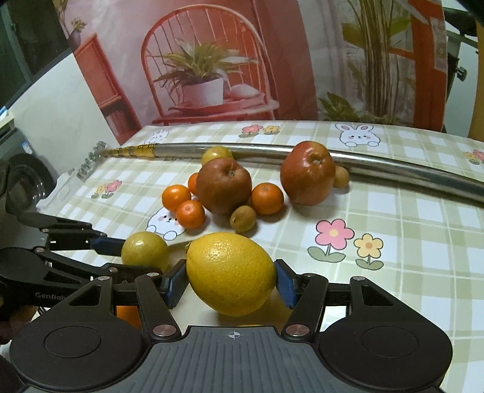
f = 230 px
Question: Determine the physical width of the lemon.
Answer: 5.3 centimeters.

Question: How far into the scene is the lemon, counting from the camera?
Answer: 12.1 centimeters.

